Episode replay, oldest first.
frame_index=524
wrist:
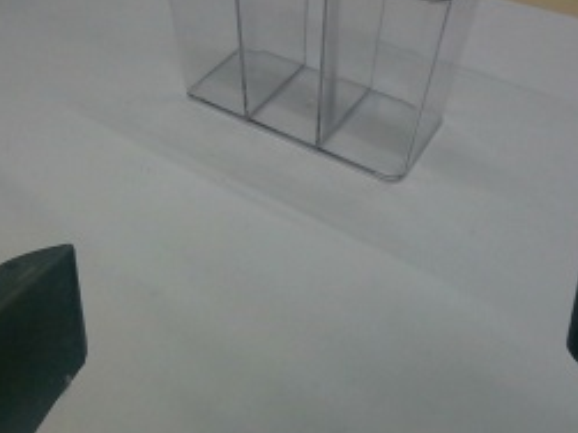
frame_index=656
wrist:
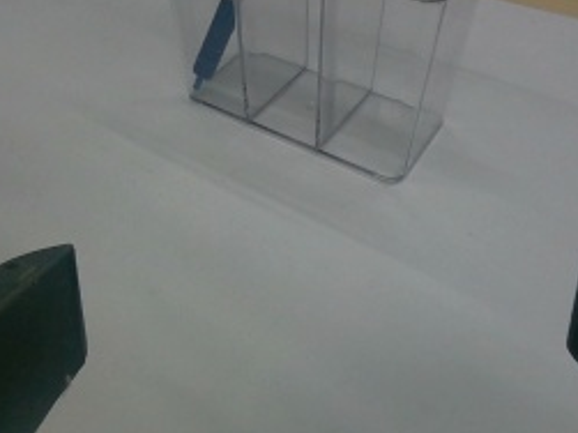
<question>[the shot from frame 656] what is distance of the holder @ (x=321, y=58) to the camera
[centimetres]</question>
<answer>Roughly 19.8 cm</answer>
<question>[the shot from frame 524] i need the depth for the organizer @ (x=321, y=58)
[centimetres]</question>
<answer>Roughly 20.4 cm</answer>
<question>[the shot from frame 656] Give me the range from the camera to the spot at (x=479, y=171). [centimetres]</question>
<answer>Roughly 23.7 cm</answer>
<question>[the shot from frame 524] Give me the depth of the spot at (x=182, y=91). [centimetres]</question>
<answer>Roughly 27.5 cm</answer>
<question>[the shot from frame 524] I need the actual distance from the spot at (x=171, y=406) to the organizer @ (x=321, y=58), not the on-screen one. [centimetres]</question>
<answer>Roughly 14.3 cm</answer>
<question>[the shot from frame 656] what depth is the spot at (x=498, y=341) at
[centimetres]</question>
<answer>Roughly 18.0 cm</answer>
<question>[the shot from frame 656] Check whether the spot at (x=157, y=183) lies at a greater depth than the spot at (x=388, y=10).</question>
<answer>Yes</answer>
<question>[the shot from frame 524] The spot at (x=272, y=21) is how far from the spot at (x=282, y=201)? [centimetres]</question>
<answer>Roughly 7.5 cm</answer>
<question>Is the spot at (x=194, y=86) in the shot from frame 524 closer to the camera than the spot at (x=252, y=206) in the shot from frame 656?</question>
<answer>No</answer>
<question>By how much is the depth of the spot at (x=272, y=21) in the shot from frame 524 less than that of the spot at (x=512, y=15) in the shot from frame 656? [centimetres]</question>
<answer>12.4 cm</answer>
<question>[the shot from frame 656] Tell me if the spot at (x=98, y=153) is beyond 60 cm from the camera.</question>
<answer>No</answer>
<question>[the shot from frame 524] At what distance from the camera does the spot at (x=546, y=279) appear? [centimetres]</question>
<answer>Roughly 19.8 cm</answer>
